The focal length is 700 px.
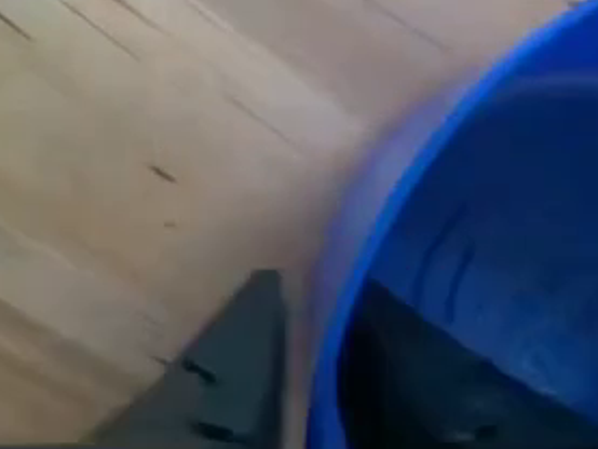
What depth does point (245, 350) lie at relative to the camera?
0.248 ft

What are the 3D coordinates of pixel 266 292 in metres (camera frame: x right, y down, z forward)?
(-0.005, 0.009, 0.094)

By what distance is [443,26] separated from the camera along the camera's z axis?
5.02 inches

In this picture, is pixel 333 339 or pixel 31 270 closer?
pixel 333 339

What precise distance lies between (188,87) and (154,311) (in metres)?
0.04

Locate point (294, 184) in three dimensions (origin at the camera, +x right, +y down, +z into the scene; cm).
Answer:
(-0.1, -0.7, 12.6)

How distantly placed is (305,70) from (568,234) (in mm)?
56

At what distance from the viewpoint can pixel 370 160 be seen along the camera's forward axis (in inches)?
5.09

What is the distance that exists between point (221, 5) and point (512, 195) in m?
0.06

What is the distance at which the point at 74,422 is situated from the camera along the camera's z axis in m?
0.12

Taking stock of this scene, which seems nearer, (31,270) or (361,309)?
(361,309)

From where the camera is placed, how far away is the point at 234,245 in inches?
4.93

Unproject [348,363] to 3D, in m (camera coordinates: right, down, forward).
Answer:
(0.006, 0.017, 0.089)

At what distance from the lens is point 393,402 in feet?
0.24

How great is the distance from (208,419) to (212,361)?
0.01 meters

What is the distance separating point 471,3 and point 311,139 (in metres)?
0.04

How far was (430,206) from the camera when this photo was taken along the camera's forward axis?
122mm

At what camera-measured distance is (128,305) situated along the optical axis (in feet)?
0.40

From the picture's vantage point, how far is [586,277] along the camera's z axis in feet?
0.44

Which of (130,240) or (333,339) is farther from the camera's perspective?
(130,240)

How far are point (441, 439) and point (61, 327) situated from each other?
3.12 inches
